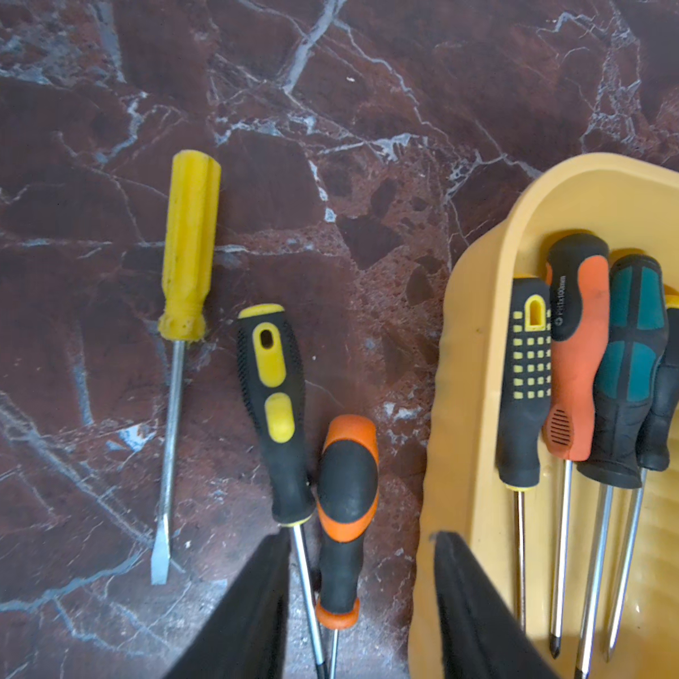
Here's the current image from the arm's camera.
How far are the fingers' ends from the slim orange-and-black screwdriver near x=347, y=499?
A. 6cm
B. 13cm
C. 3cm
A.
